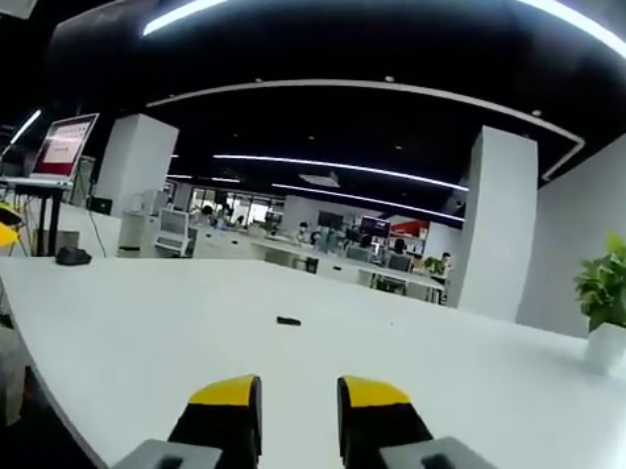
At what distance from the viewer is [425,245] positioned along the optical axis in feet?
15.675

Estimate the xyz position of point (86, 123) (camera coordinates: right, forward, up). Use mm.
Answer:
(-746, 644, 398)

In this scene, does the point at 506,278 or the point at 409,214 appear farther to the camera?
the point at 409,214

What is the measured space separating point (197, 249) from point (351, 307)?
9.973 feet

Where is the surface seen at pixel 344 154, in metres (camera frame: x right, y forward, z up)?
(0.573, 4.881, 1.448)

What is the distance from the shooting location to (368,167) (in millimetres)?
4773

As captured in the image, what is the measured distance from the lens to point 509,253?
2482 mm

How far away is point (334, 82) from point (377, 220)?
277.3 cm

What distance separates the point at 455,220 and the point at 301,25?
4072 mm

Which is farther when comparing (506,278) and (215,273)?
(506,278)

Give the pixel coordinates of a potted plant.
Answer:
(622, 298)

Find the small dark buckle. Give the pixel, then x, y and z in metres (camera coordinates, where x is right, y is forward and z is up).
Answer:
(289, 322), at (-0.043, 0.486, -0.158)

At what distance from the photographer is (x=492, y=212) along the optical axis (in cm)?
261.1

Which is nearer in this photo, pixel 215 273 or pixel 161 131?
pixel 215 273

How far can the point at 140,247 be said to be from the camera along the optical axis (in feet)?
12.132

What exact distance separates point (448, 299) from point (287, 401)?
126.87 inches

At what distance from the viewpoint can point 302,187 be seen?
5.061 metres

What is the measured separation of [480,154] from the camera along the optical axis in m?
2.784

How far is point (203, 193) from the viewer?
548.9 centimetres
